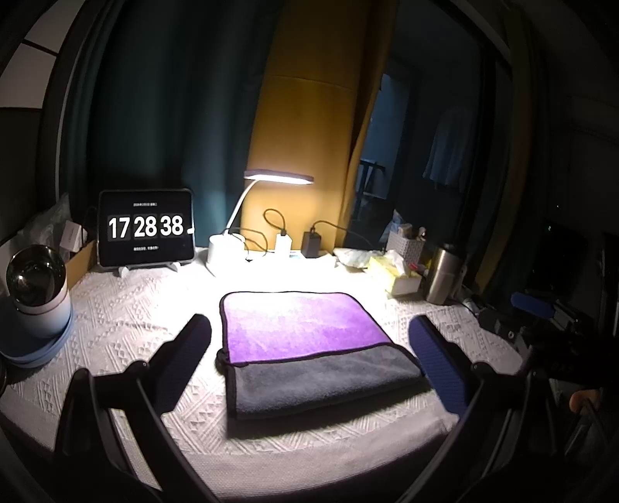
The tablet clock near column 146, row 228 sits 461 mm from the camera.
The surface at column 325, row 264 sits 673 mm from the camera.
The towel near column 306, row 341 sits 384 mm from the camera.
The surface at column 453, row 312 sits 539 mm from the camera.
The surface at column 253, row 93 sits 493 mm from the camera.
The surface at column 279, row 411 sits 235 mm from the camera.
